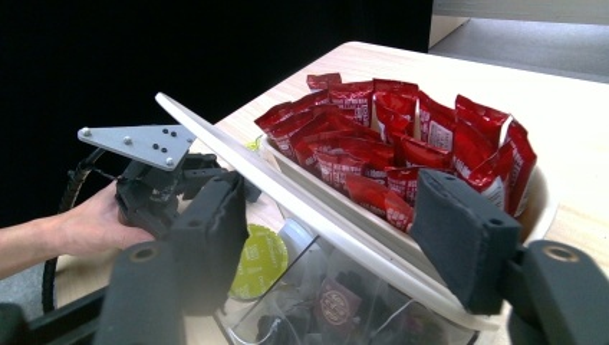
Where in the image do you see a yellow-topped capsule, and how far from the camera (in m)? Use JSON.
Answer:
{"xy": [259, 262], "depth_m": 0.178}

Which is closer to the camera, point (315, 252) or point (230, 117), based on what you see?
point (315, 252)

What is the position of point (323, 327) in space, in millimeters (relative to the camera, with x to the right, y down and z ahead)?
(10, 74, 149)

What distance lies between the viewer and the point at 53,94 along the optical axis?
63.1 centimetres

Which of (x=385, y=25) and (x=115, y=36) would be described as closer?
(x=115, y=36)

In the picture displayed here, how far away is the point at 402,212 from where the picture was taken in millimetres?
122

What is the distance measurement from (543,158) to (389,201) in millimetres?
264

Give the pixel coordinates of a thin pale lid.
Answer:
(287, 190)

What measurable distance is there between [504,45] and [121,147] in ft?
5.85

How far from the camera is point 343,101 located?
0.18m

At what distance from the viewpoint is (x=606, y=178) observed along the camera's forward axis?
269mm

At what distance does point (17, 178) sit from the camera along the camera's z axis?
65.6 cm

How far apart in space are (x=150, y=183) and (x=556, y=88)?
1.504 ft

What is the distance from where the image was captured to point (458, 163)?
0.476ft

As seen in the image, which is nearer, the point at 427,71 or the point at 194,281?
the point at 194,281

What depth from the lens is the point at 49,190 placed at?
696 millimetres

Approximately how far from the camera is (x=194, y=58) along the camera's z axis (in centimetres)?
77.1

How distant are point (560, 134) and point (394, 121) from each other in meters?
0.27

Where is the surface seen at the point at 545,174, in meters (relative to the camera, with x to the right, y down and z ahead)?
(0.102, 0.001, 0.131)
